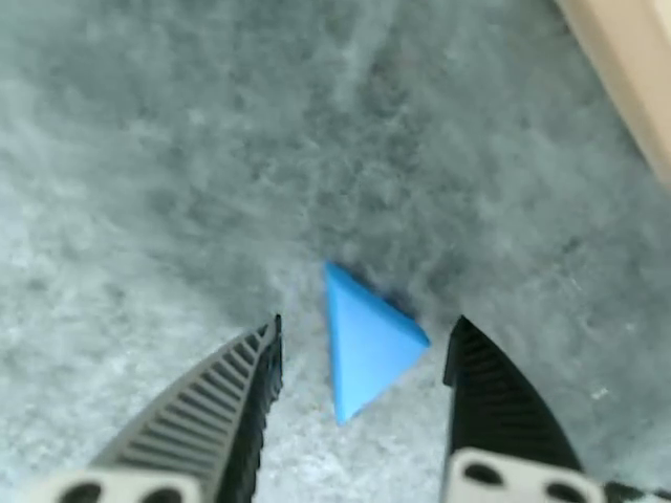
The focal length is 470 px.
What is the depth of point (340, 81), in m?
0.093
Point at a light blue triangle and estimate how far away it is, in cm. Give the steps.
Pixel: (367, 342)
Edge pixels: (331, 343), (427, 337)
Apparent size = √((427 - 331)² + (343 - 337)²) = 96 px
Actual size ≈ 2.4 cm
Distance = focal length × actual size / apparent size = 470 × 2.4 / 96 = 11.8 cm
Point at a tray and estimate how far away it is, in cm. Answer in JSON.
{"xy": [630, 62], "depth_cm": 8.9}
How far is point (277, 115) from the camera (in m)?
0.096
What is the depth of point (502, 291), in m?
0.121
